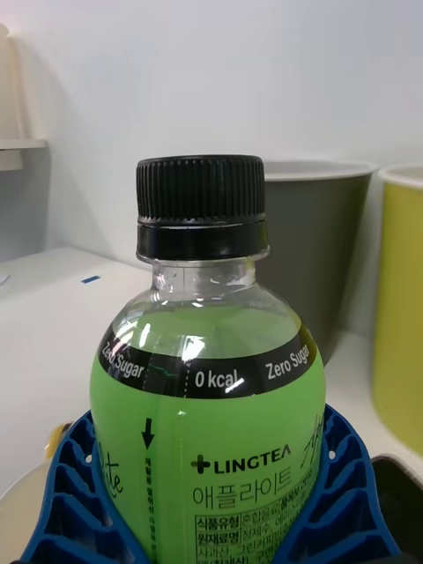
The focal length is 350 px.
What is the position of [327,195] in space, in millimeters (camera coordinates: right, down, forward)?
(100, -75, 296)

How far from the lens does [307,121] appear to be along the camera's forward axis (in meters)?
0.420

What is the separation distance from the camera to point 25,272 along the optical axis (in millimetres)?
780

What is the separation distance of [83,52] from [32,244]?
0.587m

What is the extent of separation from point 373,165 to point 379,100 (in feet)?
0.219

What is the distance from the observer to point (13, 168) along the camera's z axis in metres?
0.904

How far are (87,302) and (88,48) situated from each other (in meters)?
0.459

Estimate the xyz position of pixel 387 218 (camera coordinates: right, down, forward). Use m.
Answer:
(0.138, -0.051, 0.268)

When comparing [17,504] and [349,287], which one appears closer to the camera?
[17,504]

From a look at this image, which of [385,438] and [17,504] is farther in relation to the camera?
[385,438]

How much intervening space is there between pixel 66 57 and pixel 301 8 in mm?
491

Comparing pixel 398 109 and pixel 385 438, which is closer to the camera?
pixel 385 438

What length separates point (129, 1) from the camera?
0.525 metres

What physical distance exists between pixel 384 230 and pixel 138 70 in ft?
1.609

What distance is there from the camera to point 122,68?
1.908ft

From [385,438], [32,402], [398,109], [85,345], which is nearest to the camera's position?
[385,438]

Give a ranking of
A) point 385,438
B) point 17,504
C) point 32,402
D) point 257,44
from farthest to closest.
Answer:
point 257,44 → point 32,402 → point 385,438 → point 17,504

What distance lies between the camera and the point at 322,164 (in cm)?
42.6

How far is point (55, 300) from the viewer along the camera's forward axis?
0.639 metres

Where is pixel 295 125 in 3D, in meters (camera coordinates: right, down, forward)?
(0.107, -0.197, 0.431)

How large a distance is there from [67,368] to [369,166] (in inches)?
17.48

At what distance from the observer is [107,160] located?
2.285 ft

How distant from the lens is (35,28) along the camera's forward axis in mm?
688
